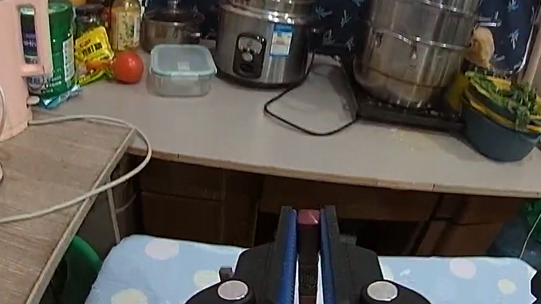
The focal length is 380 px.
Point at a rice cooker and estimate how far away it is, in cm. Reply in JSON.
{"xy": [264, 40], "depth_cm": 85.9}
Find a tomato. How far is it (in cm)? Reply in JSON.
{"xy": [129, 67], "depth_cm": 81.1}
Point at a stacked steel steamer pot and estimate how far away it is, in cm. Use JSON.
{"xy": [415, 34], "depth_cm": 79.4}
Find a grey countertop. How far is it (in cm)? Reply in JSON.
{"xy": [246, 144], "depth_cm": 70.1}
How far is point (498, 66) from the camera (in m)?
1.104
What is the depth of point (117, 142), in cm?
57.5
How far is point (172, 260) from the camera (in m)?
0.470
